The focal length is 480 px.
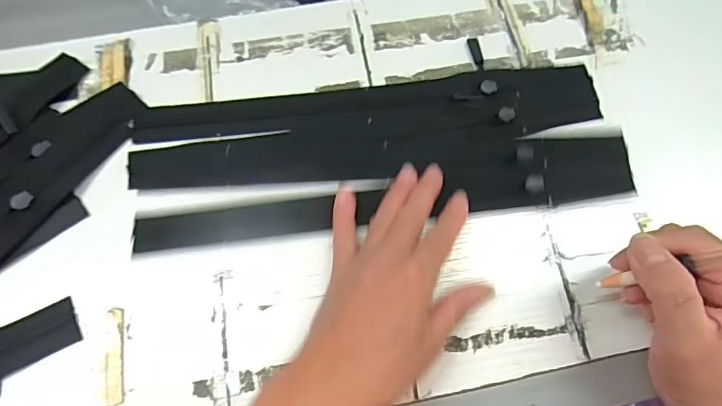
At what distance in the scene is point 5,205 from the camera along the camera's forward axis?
0.315 meters

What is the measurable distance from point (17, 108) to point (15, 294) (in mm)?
137

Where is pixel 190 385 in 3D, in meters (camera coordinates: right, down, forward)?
(-0.106, 0.114, 0.299)

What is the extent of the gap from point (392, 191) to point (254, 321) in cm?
12.7

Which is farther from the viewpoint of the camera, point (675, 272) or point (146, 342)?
point (146, 342)

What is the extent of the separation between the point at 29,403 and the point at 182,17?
30.5 cm

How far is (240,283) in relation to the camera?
12.63 inches

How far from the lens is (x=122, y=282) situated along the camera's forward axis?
31.8 centimetres

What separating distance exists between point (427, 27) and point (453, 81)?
2.26 inches

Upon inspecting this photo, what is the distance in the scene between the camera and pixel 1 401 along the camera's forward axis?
0.960ft

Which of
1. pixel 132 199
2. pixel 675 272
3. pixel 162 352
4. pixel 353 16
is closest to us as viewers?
pixel 675 272

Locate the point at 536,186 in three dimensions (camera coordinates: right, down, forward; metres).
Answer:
(0.121, -0.012, 0.331)

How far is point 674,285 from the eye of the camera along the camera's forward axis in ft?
0.799

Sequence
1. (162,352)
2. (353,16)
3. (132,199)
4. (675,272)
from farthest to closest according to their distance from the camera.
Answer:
(353,16) > (132,199) > (162,352) > (675,272)

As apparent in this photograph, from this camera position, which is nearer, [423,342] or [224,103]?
[423,342]

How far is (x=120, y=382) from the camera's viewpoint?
0.298m

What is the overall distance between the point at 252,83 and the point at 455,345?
0.803ft

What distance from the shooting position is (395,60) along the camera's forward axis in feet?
1.261

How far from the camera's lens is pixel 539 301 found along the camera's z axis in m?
0.320

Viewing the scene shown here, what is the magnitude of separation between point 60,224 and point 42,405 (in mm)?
116

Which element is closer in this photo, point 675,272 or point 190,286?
point 675,272

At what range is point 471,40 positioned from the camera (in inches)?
15.32

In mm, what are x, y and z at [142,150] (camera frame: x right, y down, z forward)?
(-160, -38, 351)
